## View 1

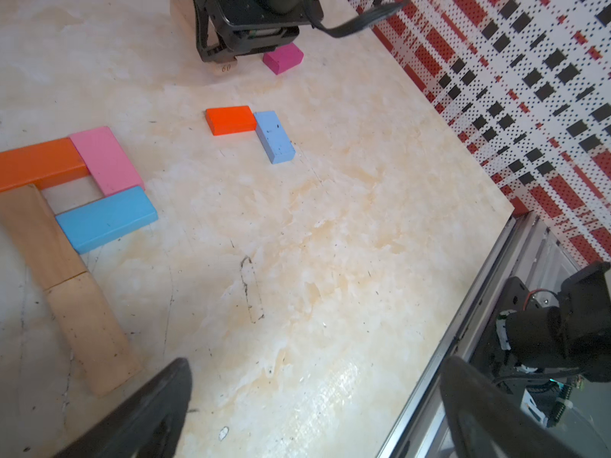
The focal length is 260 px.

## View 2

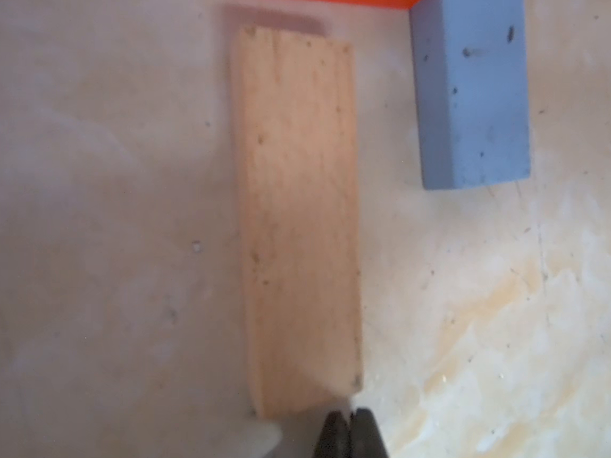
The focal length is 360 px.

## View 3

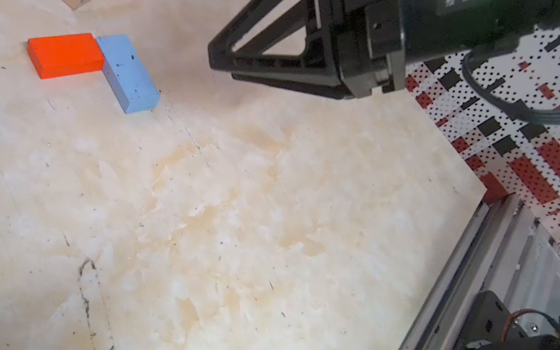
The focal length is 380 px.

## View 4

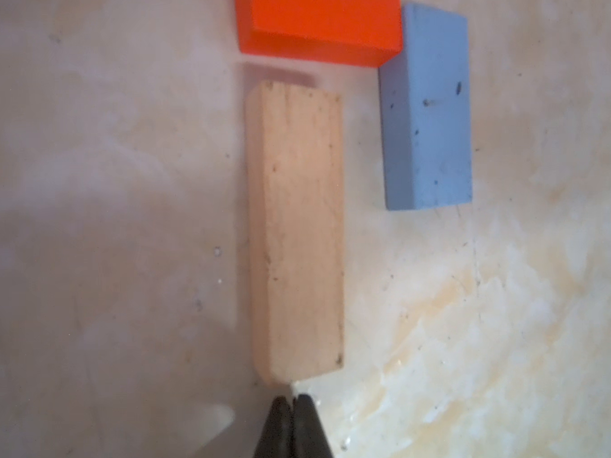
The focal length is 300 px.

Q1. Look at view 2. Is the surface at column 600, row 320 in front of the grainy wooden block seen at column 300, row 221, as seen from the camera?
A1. no

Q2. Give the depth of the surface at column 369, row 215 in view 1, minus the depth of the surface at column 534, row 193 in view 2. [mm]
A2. 214 mm

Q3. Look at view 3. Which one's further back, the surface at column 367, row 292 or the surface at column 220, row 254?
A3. the surface at column 367, row 292

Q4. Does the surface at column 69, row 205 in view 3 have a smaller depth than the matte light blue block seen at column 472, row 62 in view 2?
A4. no

